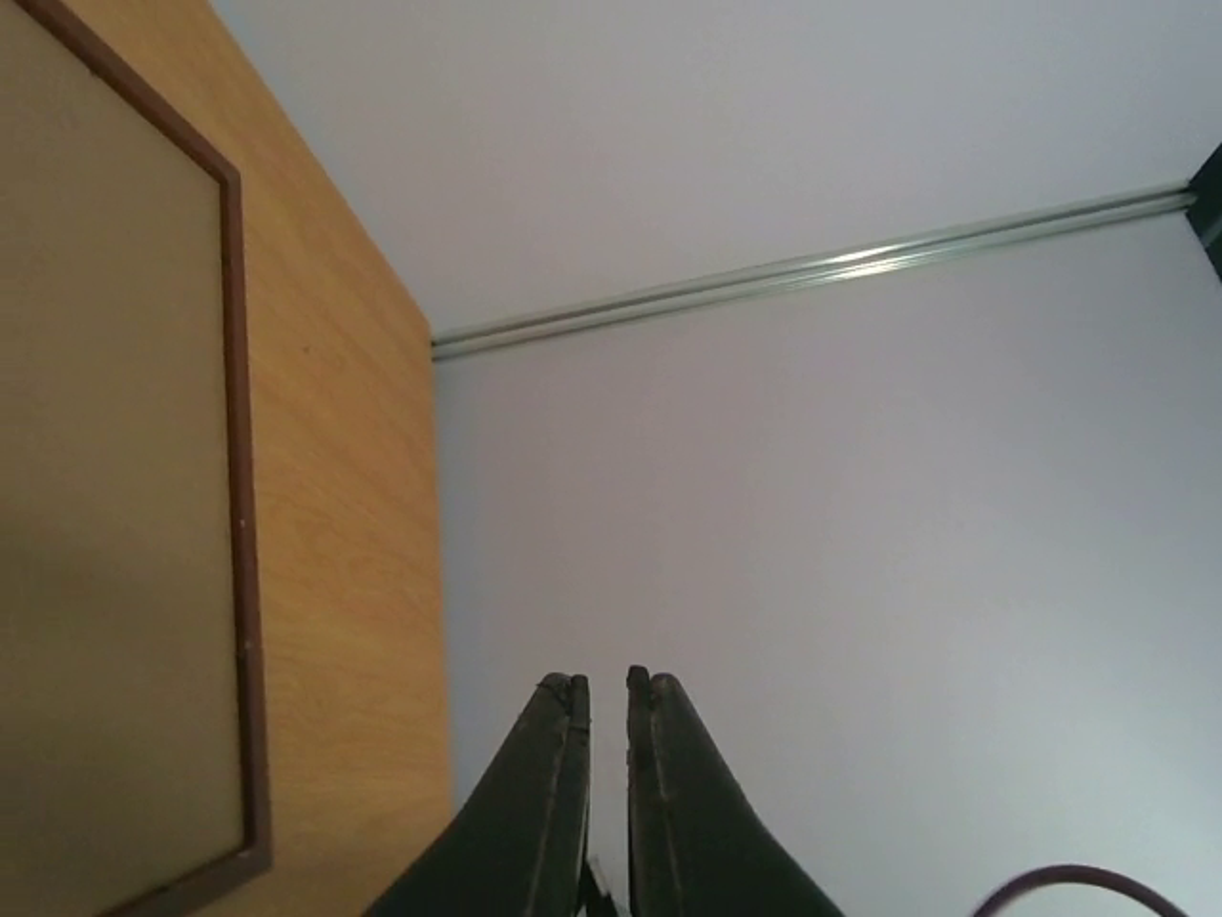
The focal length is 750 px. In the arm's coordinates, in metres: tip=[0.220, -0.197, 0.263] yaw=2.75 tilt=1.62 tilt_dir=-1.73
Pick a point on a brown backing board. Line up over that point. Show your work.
Brown backing board: pixel (210, 879)
Spot straight below the gripper: left of the image
Error right in the image ≈ 0.180 m
Error up in the image ≈ 0.218 m
Image right, in the arm's axes = (cos(yaw), sin(yaw)) = (cos(2.75), sin(2.75)) = (-0.924, 0.382)
Image up, in the arm's axes = (-sin(yaw), cos(yaw)) = (-0.382, -0.924)
Move = error right × image right + error up × image up = 0.180 × (-0.924, 0.382) + 0.218 × (-0.382, -0.924) = (-0.250, -0.133) m
Target = tip + move = (0.220, -0.197) + (-0.250, -0.133) = (-0.030, -0.330) m
Length of the move = √((-0.250)² + (-0.133)²) = 0.283 m
Lined up to begin with (within 0.02 m)? 0.283 ≥ 0.02, so no
